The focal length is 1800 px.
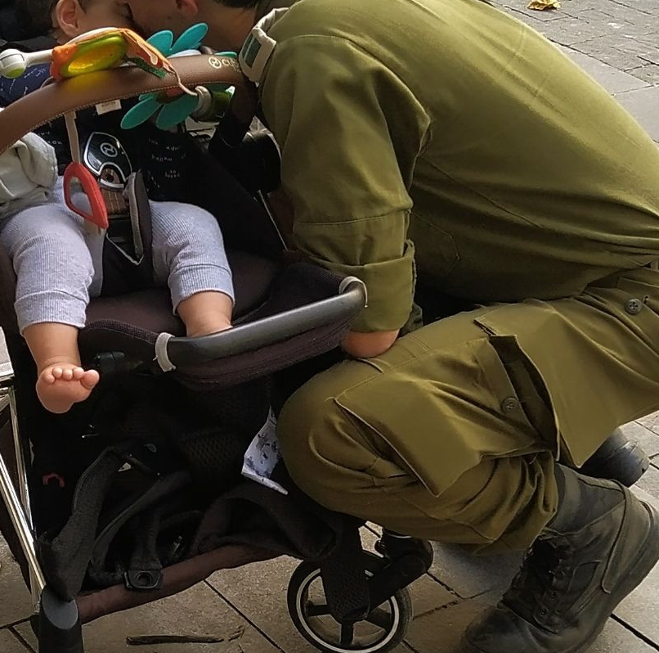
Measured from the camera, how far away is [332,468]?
9.58 ft

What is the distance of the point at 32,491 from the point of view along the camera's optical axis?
3.01 metres

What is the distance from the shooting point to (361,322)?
2.95 metres

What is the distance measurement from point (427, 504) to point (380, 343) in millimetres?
276

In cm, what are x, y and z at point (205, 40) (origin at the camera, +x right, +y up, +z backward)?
(-21, 49, -308)

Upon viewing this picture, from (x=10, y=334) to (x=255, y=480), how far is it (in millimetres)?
470

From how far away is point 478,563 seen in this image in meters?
3.80

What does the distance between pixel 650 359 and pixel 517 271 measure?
277 mm

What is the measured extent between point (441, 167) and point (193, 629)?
42.2 inches

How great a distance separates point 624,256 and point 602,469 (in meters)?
0.68

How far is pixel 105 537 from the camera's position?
290 cm

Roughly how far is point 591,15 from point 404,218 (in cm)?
435

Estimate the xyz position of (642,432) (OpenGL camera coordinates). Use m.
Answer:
(0.74, -0.25, -4.32)

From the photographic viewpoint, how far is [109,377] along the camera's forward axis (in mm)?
2831

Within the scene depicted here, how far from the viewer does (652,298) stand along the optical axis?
3.20 meters

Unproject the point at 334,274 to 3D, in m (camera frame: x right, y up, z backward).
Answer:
(0.01, 0.08, -2.87)

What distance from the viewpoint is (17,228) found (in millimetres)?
2871

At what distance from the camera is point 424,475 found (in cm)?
292
